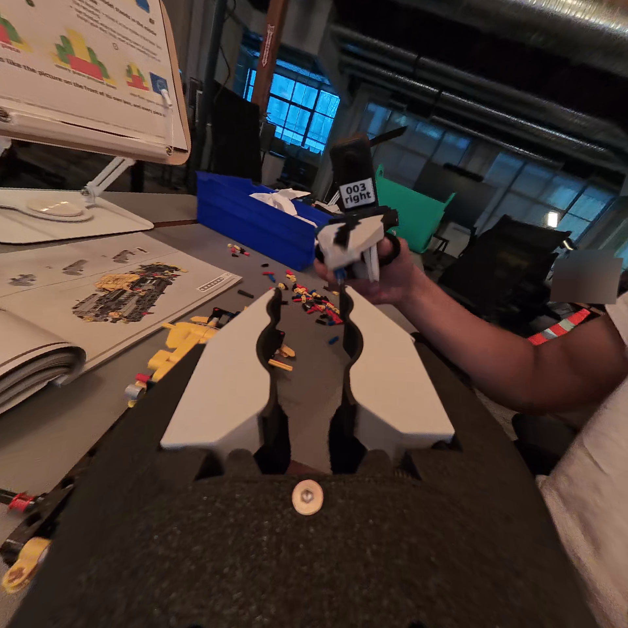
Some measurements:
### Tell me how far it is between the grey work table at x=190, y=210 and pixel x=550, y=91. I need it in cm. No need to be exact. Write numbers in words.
five hundred fifty-eight centimetres

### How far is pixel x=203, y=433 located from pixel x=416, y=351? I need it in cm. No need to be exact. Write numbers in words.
seven centimetres

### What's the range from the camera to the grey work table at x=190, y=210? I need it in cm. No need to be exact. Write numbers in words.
sixty-four centimetres

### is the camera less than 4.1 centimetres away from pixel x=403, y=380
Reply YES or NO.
NO

